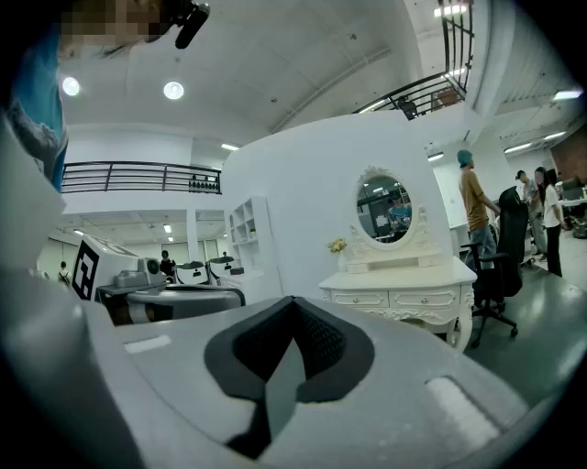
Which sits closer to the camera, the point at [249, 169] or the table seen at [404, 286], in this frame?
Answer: The table seen at [404, 286].
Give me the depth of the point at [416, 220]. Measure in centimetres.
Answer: About 81.8 centimetres.
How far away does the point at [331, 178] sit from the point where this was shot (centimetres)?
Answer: About 131.2 centimetres.
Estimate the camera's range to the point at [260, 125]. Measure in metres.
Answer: About 4.262 metres.
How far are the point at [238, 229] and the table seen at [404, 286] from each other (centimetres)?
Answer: About 234.4 centimetres.
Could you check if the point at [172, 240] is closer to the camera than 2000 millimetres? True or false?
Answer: False.
